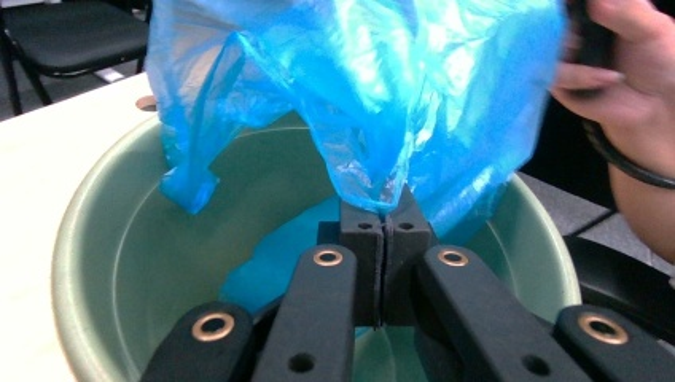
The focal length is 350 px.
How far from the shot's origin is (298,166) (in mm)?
219

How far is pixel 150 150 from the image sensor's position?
0.171 metres

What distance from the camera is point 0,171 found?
0.382 m

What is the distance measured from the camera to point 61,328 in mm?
103

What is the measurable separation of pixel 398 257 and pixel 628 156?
319mm

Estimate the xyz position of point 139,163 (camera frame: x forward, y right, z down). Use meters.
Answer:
(0.165, -0.095, -0.014)

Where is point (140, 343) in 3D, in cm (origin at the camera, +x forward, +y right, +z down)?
(13.9, -8.0, 6.1)

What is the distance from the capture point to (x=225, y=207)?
20.5cm

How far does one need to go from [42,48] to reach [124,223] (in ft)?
3.437

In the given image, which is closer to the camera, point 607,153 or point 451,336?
point 451,336

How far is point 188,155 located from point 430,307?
0.133 m

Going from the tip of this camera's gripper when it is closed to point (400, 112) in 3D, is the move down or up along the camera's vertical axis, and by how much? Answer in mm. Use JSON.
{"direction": "up", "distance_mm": 31}

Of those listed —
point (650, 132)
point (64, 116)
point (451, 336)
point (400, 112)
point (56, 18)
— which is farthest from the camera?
point (56, 18)

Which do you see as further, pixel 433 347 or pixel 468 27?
pixel 468 27

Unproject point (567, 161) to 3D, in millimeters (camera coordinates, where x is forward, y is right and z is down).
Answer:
(1324, 887, -116)

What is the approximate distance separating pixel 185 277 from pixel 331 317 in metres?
0.154

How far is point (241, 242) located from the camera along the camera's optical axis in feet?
0.693

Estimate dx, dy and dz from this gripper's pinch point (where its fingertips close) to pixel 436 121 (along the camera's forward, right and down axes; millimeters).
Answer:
(14, 27, -33)

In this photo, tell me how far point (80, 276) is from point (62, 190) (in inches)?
13.53

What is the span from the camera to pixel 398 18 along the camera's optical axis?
10.8 centimetres

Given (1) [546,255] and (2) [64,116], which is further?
(2) [64,116]

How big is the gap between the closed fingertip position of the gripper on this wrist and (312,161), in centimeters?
11.2

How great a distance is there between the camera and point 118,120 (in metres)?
0.480

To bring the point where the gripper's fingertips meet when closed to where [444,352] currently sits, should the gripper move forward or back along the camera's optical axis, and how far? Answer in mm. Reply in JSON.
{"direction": "back", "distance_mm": 45}

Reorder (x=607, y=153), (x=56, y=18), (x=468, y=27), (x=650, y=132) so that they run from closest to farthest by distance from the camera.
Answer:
(x=468, y=27), (x=650, y=132), (x=607, y=153), (x=56, y=18)

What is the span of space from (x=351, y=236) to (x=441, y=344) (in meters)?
0.030

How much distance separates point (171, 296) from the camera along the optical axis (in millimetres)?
173
